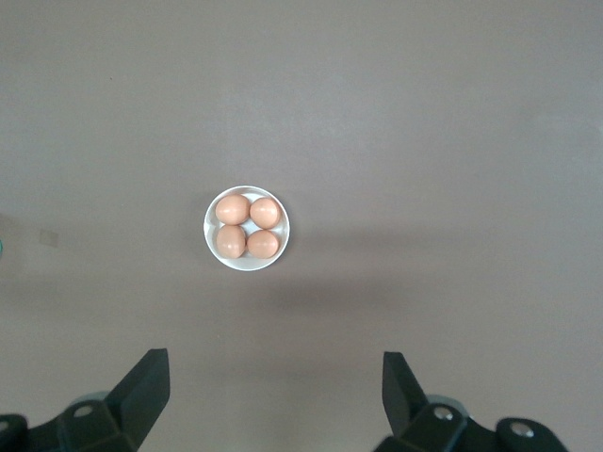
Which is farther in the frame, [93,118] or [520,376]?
[520,376]

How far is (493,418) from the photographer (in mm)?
589

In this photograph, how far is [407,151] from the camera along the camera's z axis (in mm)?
528

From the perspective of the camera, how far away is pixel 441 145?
20.70 inches

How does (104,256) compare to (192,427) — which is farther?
(192,427)

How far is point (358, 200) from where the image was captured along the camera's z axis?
21.29 inches

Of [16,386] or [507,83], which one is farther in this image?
[16,386]

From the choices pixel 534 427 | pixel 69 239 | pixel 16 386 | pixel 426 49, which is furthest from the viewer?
pixel 16 386

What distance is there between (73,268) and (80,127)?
0.713 ft

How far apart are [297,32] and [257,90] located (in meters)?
0.097

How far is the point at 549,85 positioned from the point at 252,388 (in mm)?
638

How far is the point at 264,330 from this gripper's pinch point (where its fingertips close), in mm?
426

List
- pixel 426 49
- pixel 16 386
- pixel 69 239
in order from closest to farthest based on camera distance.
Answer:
pixel 426 49 → pixel 69 239 → pixel 16 386

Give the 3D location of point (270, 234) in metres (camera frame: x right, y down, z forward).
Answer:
(-0.046, 0.010, 0.508)

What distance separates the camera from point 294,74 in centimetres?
51.6

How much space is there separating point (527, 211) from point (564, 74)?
0.644ft

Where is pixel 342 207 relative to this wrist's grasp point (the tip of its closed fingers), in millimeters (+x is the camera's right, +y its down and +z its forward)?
(68, -89, 379)

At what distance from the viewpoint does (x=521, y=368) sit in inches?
22.65

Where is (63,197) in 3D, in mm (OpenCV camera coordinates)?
(-365, -46, 549)

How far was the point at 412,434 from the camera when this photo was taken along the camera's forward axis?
9.6cm

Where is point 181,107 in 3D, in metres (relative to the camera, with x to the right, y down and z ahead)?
(-0.178, -0.173, 0.526)

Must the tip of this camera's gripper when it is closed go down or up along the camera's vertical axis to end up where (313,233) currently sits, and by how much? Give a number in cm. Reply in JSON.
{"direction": "up", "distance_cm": 5.1}

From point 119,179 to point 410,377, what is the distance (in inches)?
21.14

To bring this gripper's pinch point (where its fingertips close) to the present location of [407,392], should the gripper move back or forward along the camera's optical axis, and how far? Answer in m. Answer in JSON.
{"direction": "back", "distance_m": 0.047}

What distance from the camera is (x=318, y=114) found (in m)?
0.523

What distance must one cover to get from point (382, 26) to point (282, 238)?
32.7 cm

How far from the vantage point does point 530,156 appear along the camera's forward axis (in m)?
0.525
